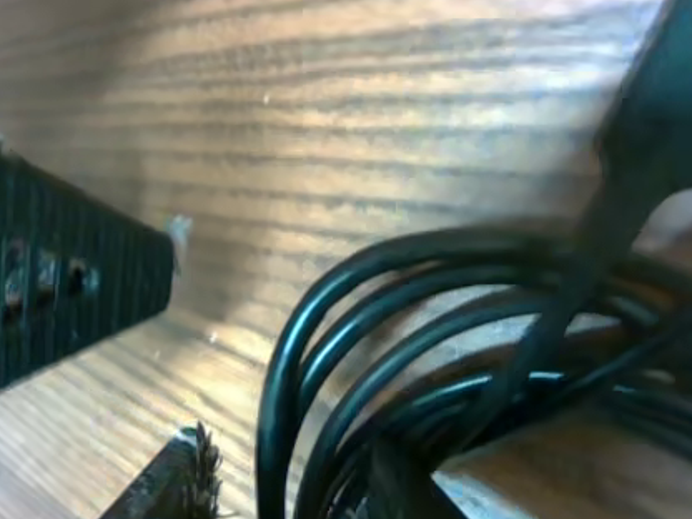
Looking down the gripper's axis, the fingertips are behind the coil seen at 469,365 by 14 mm.
Relative to where the gripper currently aims, the coil seen at 469,365 lies 33 mm right and 10 mm up.
